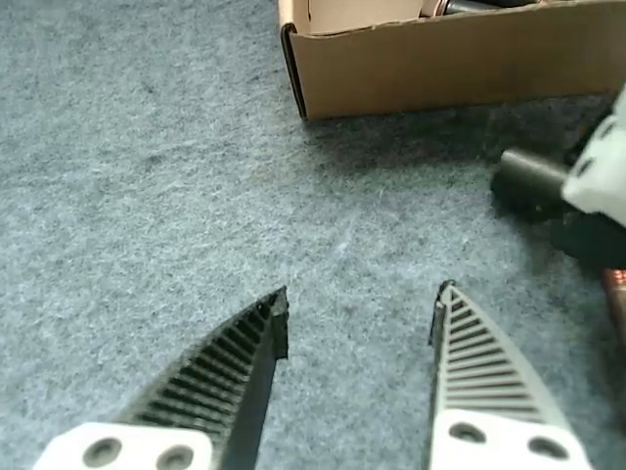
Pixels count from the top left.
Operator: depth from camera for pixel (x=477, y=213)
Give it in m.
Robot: I'd estimate 0.162 m.
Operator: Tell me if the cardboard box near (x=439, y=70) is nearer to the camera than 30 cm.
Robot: Yes.
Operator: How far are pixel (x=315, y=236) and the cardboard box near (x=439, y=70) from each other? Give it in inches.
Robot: About 2.9 in, straight-line.
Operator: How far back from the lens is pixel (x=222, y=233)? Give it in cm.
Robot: 17.2 cm or so.
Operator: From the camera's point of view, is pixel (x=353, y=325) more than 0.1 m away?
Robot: Yes.
